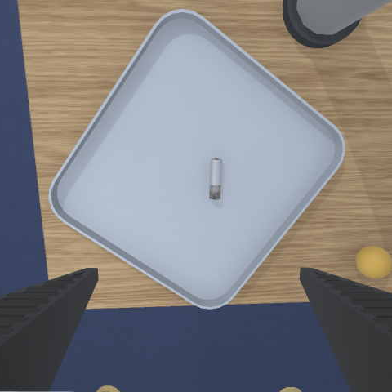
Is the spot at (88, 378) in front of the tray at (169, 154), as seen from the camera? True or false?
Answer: False
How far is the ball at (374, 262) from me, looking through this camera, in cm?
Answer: 39.5 cm
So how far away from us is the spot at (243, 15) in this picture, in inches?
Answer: 14.2 in
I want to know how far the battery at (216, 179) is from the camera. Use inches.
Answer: 15.0 in
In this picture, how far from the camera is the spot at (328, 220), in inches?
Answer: 16.6 in
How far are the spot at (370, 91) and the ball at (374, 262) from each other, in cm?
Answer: 21.5 cm
